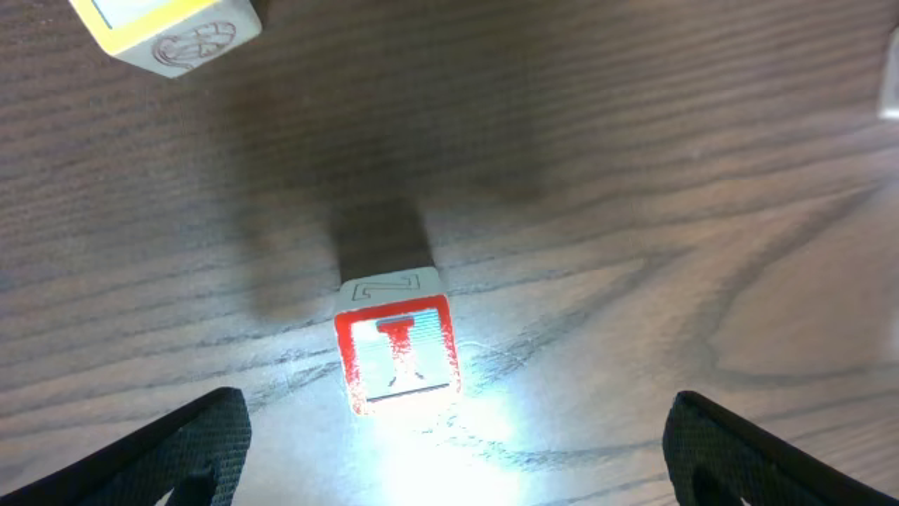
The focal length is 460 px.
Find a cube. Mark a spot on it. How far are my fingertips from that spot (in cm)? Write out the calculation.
Where the fingertips would meet: at (448, 414), depth ≈ 9.5 cm
Cube: at (166, 35), depth ≈ 9.9 cm
Ahead = object depth − fingertip depth = 9.9 − 9.5 = 0.4 cm
Right of the fingertips ≈ -6.2 cm
Down from the fingertips ≈ -8.1 cm
Distance = √(ahead² + right² + down²) = √(0.4² + (-6.2)² + (-8.1)²) = 10.2 cm
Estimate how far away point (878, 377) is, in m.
0.18
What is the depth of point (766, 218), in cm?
16.0
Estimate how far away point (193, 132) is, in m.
0.13
